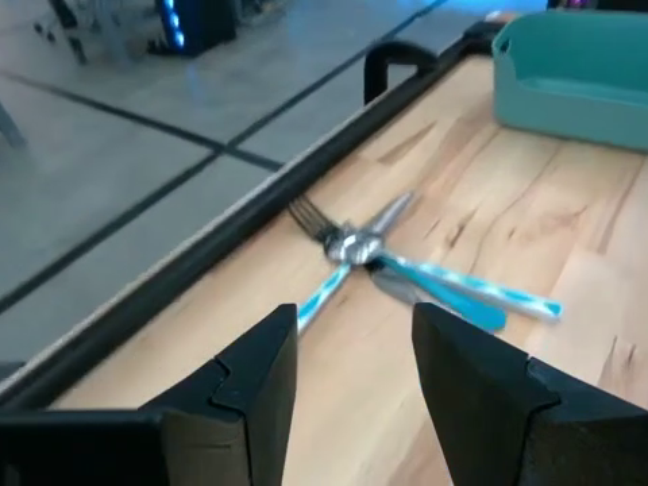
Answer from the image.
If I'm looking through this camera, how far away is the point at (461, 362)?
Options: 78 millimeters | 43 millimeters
78 millimeters
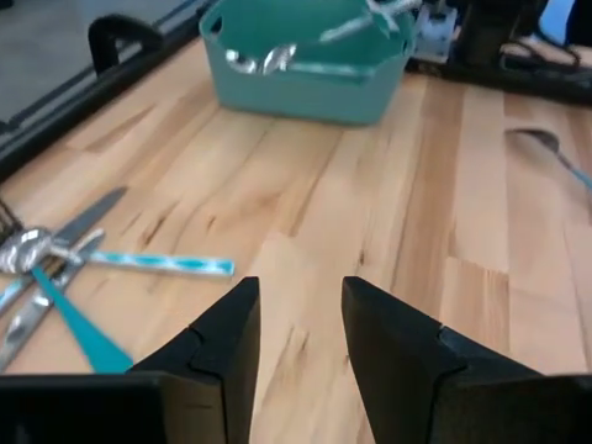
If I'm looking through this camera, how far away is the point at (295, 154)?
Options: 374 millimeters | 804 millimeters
374 millimeters
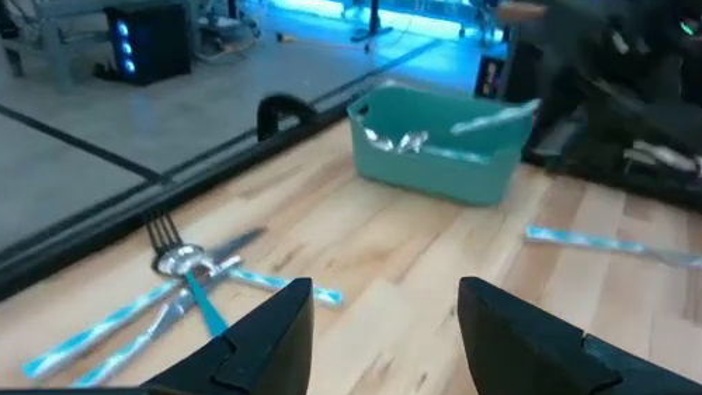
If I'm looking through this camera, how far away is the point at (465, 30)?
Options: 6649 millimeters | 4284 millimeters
4284 millimeters
